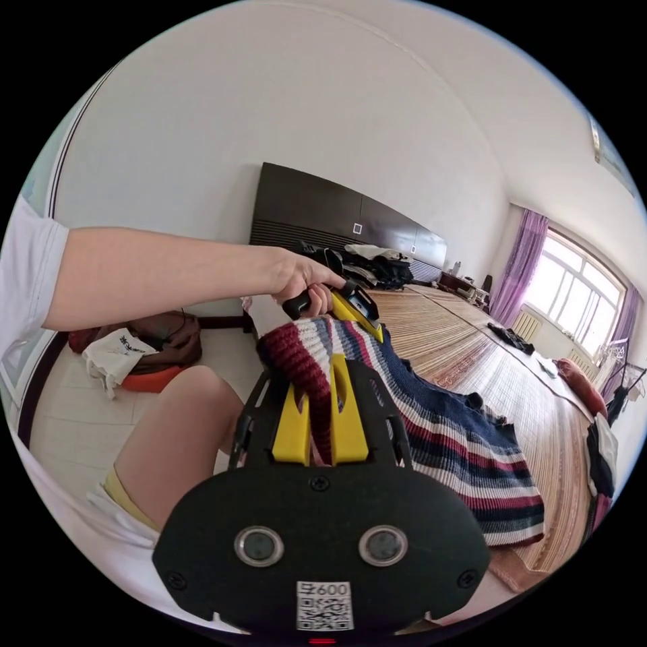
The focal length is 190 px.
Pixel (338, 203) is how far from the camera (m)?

1.458

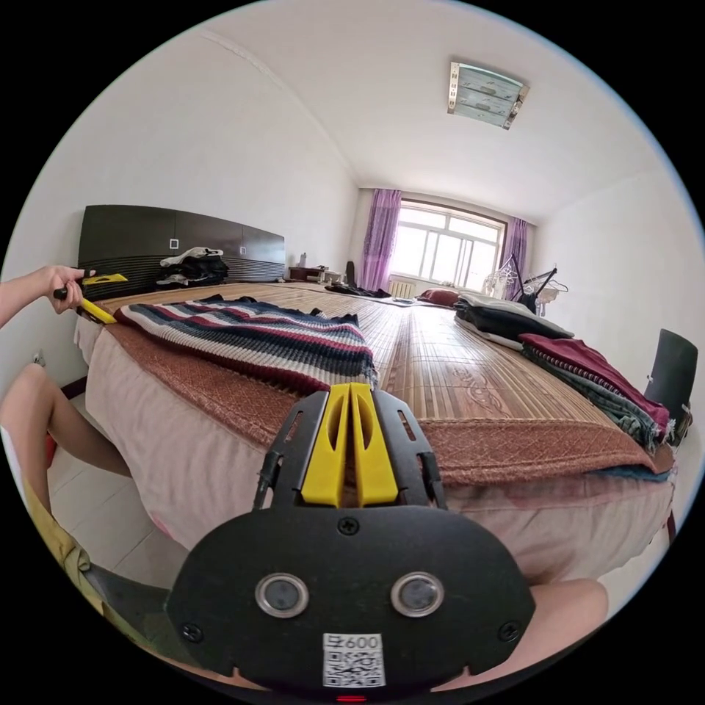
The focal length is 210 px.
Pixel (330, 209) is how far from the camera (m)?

3.809

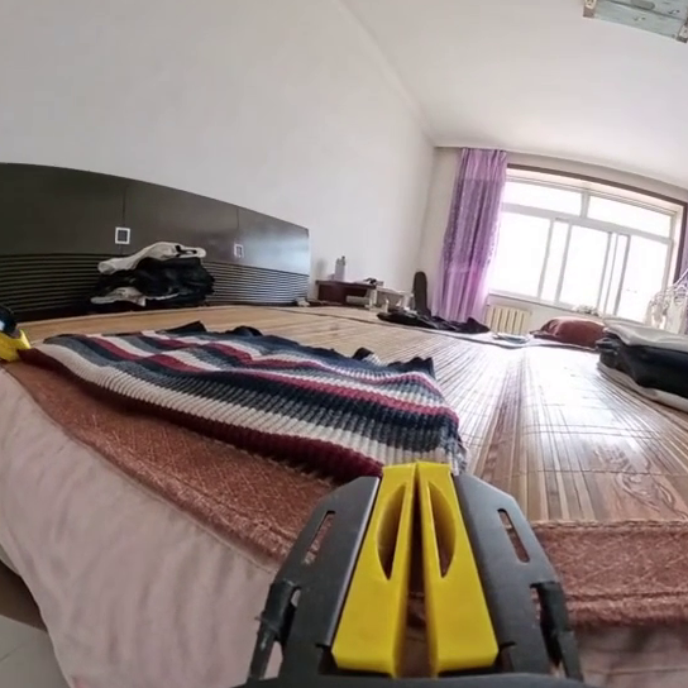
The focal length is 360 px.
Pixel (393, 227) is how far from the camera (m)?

4.923

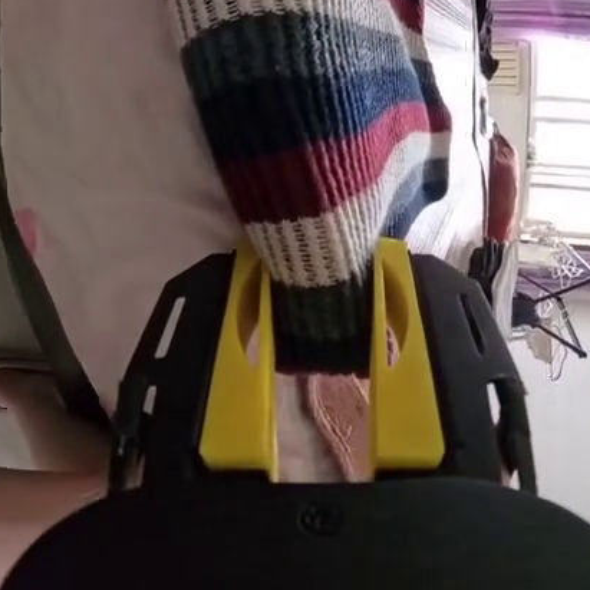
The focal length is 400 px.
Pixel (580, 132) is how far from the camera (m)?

4.448

